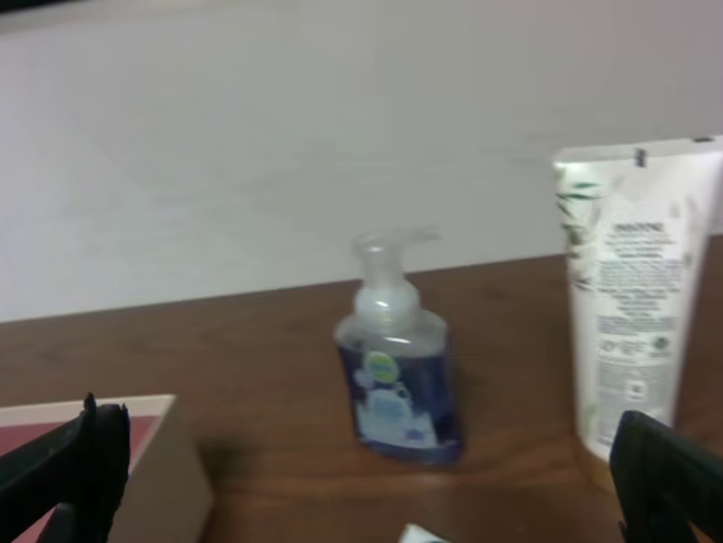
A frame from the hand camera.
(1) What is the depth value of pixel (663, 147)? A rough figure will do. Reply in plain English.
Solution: Roughly 224mm.
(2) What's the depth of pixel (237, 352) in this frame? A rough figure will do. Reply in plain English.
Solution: 525mm from the camera.
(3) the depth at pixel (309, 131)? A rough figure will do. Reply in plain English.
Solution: Roughly 566mm.
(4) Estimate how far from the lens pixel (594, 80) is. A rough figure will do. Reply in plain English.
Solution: About 529mm from the camera.
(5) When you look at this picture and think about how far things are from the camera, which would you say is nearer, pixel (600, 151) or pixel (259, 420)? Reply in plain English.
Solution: Should be pixel (600, 151).
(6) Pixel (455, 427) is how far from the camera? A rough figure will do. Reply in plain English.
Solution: Approximately 340mm.
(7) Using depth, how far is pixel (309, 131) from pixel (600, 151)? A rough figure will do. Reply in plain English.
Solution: Somewhere around 390mm.
